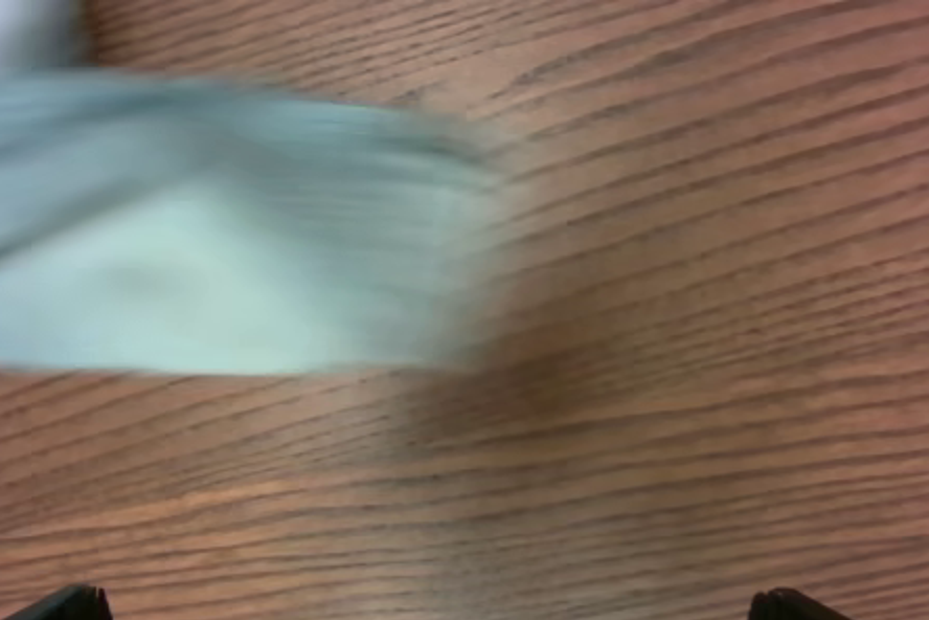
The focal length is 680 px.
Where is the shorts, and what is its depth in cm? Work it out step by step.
Pixel: (122, 239)
Endpoints: (126, 369), (133, 76)
Apparent size = √((133 - 126)² + (369 - 76)²) = 293 px
Real size ≈ 10.3 cm
Distance from the camera = focal length × real size / apparent size = 680 × 10.3 / 293 = 23.9 cm
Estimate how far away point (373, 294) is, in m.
0.239
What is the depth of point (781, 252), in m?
0.225
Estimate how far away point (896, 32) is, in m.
0.211
